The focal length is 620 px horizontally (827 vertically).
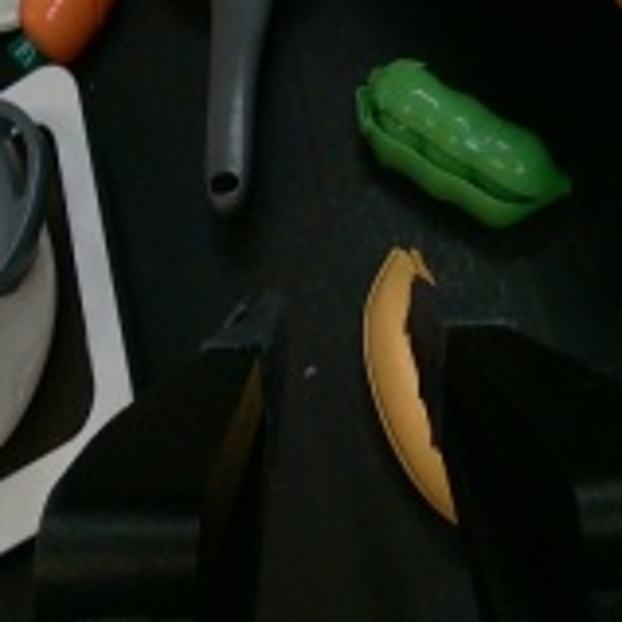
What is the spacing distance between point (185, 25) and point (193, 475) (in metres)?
0.295

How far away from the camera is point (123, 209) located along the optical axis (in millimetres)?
319

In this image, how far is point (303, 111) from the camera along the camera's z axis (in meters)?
0.306

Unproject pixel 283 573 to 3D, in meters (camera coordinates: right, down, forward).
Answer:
(-0.011, 0.081, 0.261)

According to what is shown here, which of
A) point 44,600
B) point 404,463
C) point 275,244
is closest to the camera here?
point 44,600

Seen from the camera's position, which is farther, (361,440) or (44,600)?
(361,440)

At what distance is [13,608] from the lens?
28.3 cm

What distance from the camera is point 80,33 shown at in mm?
332

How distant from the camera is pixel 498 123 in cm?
25.6

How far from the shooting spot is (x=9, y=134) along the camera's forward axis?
24.2 centimetres

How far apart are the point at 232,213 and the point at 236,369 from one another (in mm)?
173

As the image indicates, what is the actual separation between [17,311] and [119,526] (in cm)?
18.7

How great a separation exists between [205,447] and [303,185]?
22.1cm

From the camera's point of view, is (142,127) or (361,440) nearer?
(361,440)

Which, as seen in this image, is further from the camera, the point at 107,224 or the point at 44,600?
the point at 107,224

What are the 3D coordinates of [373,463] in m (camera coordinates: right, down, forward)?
(0.026, 0.047, 0.262)

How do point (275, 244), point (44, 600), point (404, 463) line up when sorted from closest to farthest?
1. point (44, 600)
2. point (404, 463)
3. point (275, 244)

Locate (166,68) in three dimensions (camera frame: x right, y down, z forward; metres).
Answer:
(-0.080, -0.100, 0.332)

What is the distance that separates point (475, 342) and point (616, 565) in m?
0.042

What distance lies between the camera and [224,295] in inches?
11.58

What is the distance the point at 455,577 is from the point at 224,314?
0.433 feet

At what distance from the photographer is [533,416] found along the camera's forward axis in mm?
87

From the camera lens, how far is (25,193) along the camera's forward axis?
0.742 feet
